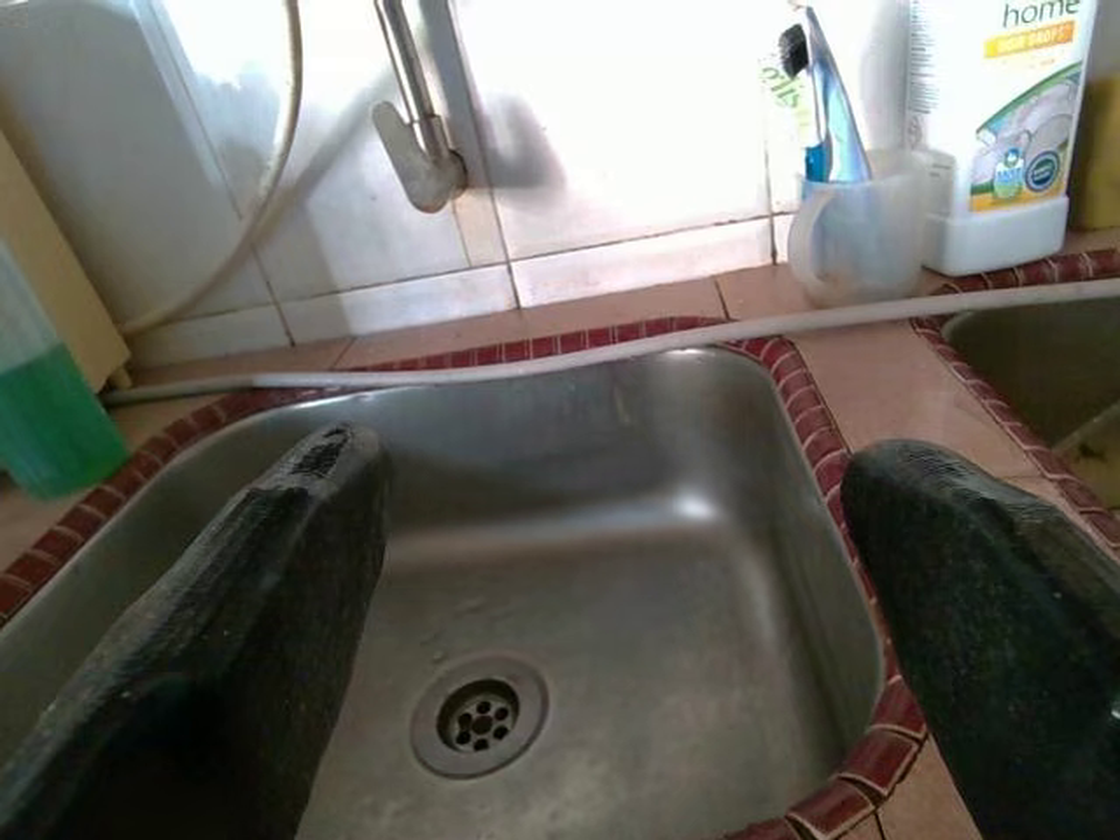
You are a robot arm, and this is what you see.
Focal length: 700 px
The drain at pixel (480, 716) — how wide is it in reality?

0.082 m

